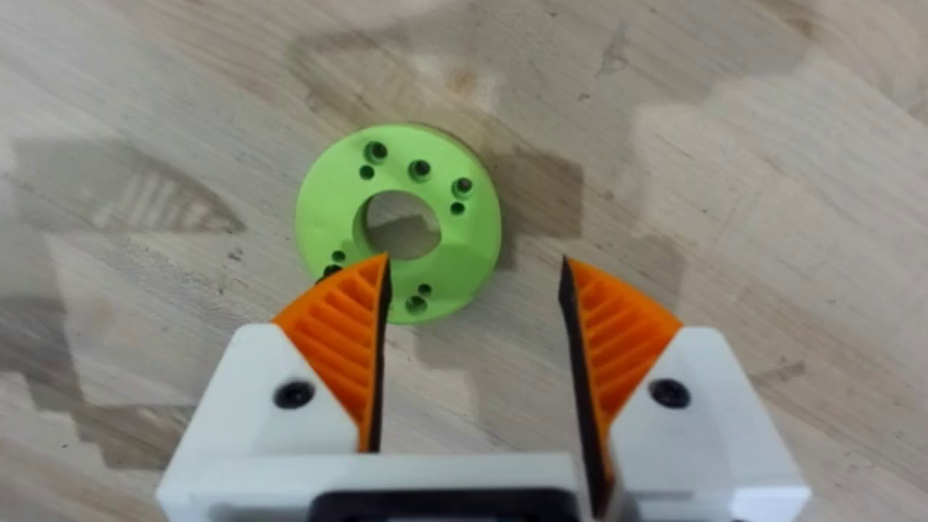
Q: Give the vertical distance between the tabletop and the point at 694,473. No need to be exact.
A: ~172 mm
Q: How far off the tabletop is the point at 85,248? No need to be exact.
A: ~0 mm
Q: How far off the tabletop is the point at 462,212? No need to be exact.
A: ~16 mm
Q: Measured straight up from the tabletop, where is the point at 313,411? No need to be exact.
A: ~163 mm
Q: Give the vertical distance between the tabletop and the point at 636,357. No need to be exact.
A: ~144 mm
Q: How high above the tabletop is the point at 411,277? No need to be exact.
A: ~16 mm
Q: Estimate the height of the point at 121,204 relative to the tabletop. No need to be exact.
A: ~0 mm
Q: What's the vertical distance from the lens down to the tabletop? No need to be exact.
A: ~235 mm
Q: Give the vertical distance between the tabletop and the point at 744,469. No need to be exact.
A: ~171 mm
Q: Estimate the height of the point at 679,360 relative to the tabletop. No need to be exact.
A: ~149 mm
